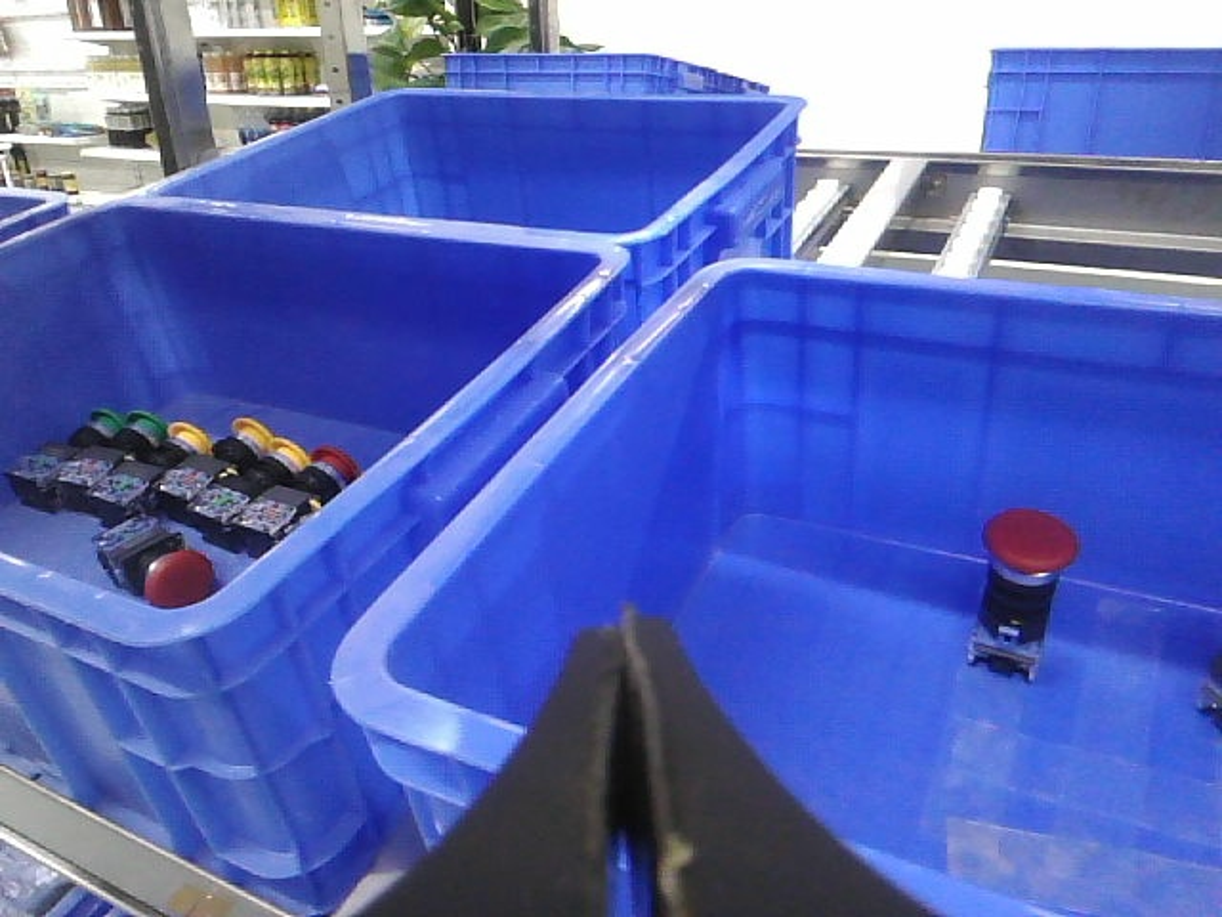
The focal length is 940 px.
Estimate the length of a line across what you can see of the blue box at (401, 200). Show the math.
Actual span ≈ 48.8 cm
Opposite edges: (163, 196), (791, 208)
Apparent span = √((791 - 163)² + (208 - 196)²) = 628 px
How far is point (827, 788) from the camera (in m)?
0.41
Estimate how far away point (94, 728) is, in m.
0.36
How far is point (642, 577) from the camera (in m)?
0.45
